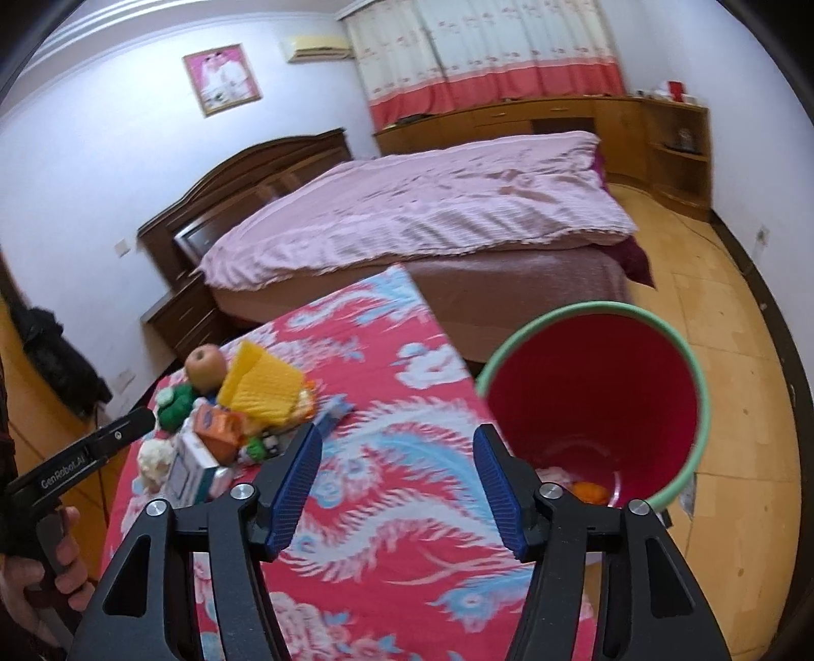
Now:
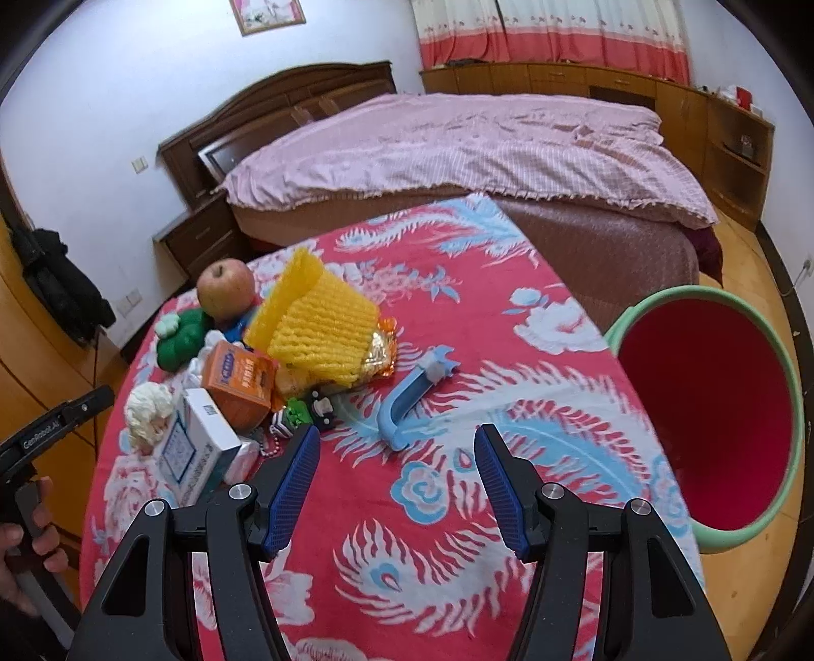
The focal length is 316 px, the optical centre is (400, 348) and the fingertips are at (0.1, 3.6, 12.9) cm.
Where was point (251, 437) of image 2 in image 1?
[226, 465]
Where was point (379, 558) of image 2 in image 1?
[302, 533]
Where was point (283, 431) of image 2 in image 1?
[246, 460]
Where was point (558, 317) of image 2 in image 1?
[431, 361]
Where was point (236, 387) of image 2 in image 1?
[214, 432]
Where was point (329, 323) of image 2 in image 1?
[268, 386]
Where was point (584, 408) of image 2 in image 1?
[439, 424]
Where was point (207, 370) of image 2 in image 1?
[195, 422]
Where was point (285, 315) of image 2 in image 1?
[240, 383]
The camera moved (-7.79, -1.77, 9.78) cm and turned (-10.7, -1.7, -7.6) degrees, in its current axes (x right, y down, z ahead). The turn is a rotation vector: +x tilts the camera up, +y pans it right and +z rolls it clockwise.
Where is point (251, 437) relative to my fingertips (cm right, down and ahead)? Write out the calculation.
Match in image 1: (226, 465)
Lens distortion: too large to triangulate
Depth by eye ≈ 21.5 cm
Right of the camera ≈ -11.4 cm
Down from the camera ≈ 6.8 cm
From the fingertips = (right, down, depth) - fingertips = (-11.4, 6.8, 21.5) - (0.1, 3.6, 12.9) = (-11.5, 3.2, 8.6) cm
Between the fingers? no
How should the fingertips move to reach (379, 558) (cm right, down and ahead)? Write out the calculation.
Match in image 1: (302, 533)
Lens distortion: noticeable, but triangulation still works here
Corrected for the turn = (302, 533) rotated by (10.7, 1.7, 7.6) degrees = (302, 447)
Disparity in y = 447 - 558 = -111 px
Pixels from centre = 447 - 348 = 99 px
Depth = (focal length * move down - pixels from centre * move ahead) / disparity = (316 * (-1.77) - 99 * 9.78) / (-111) = (-559.32 - 968.22) / (-111) = -1527.54 / (-111) = 13.8 cm
Right of the camera ≈ -1.1 cm
Down from the camera ≈ 11.0 cm
From the fingertips = (right, down, depth) - fingertips = (-1.1, 11.0, 13.8) - (0.1, 3.6, 12.9) = (-1.2, 7.4, 0.9) cm
Between the fingers? no
